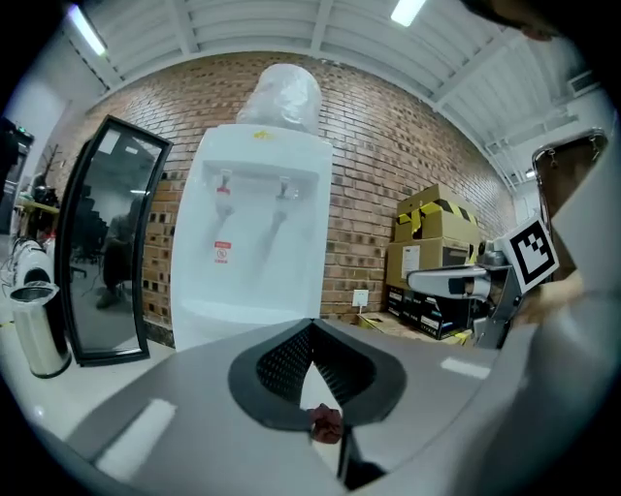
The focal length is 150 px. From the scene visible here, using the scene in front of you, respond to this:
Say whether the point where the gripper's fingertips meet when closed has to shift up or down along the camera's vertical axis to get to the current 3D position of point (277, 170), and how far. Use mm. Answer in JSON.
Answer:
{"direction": "up", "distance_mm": 205}

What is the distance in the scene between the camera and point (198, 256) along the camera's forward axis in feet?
0.810

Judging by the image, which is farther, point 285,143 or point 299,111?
point 299,111

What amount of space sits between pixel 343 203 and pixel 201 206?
63.9 cm

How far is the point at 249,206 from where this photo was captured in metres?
0.283

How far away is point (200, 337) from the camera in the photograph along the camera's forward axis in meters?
0.213

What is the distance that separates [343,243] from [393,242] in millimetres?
277

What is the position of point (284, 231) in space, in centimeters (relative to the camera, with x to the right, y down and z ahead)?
(-5.1, -3.0, 29.4)

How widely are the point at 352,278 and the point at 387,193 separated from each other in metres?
0.548

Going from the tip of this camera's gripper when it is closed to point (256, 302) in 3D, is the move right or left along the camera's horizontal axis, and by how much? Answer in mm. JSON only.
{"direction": "left", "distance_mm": 113}

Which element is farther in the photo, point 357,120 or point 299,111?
point 357,120

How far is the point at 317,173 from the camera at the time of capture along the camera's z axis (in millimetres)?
283

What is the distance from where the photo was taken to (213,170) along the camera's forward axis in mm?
256

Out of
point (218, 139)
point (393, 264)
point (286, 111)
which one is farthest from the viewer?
point (393, 264)

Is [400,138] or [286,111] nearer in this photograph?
[286,111]

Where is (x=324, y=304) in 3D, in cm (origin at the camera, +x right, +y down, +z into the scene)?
(7.4, 28.9, 68.5)

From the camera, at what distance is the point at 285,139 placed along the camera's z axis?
0.883 ft

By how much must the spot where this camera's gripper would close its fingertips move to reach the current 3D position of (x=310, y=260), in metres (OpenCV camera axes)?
(-0.007, -0.026, 0.171)

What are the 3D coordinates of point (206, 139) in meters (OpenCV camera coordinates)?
(-0.223, -0.232, 0.234)

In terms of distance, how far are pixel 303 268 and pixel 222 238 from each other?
173mm

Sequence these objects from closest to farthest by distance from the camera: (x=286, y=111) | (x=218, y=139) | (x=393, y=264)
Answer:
(x=218, y=139) → (x=286, y=111) → (x=393, y=264)

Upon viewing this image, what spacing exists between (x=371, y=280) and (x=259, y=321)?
65.4 centimetres

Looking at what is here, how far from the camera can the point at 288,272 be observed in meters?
0.288

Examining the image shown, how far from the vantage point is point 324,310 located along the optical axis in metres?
0.683

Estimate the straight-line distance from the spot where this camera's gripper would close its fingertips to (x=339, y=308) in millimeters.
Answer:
659

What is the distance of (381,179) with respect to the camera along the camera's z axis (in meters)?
0.786

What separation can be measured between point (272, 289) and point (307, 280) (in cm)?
7.2
